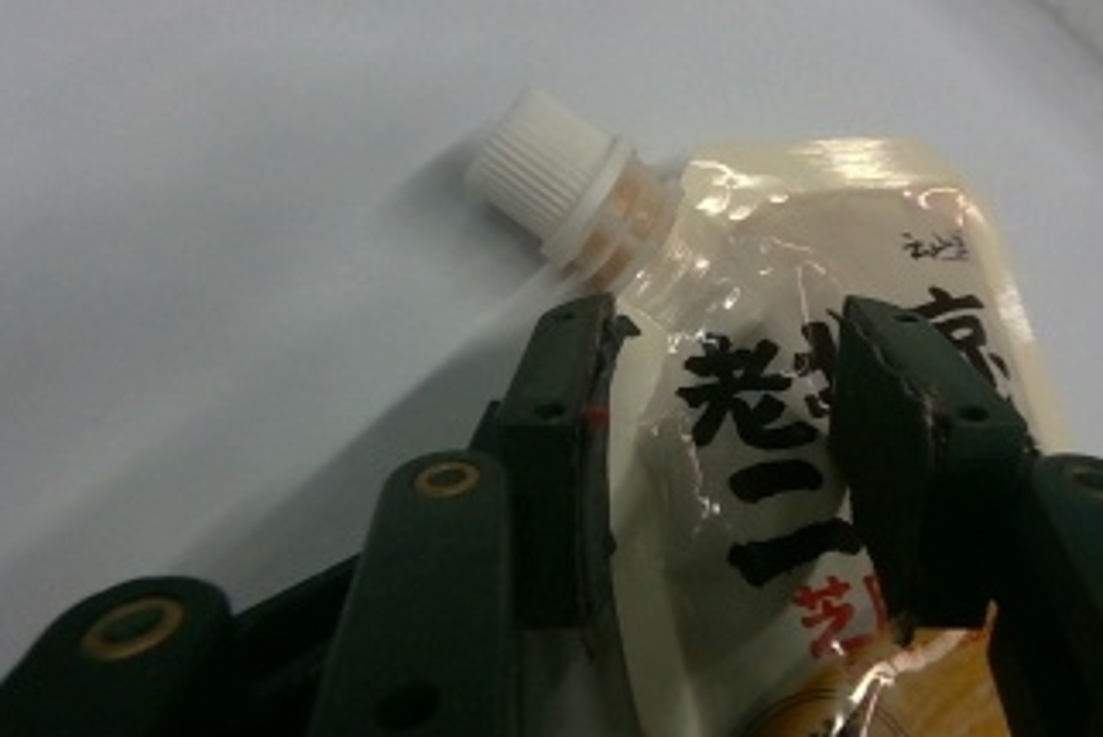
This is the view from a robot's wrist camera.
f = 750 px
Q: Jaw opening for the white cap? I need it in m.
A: ~0.020 metres.
